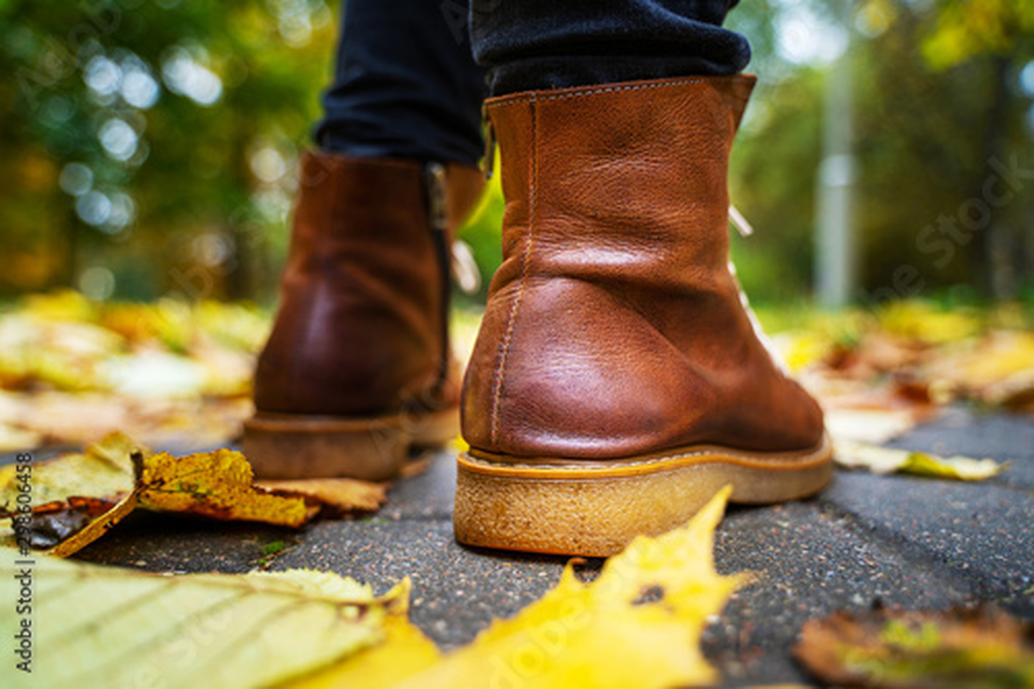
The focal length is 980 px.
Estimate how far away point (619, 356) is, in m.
0.336
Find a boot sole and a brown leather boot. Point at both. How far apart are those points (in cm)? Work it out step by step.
Boot sole: at (615, 495), depth ≈ 32.6 cm
Brown leather boot: at (621, 330), depth ≈ 33.9 cm
Difference across the image ≈ 5.6 cm
Depth difference = 33.9 - 32.6 = 1.3 cm
Straight-line distance = sqrt(difference across the image^2 + depth difference^2) = sqrt(5.6^2 + 1.3^2) = 5.7 cm
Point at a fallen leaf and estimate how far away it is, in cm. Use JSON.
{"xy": [216, 489], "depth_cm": 32.3}
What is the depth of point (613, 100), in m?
0.328
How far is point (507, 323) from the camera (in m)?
0.341
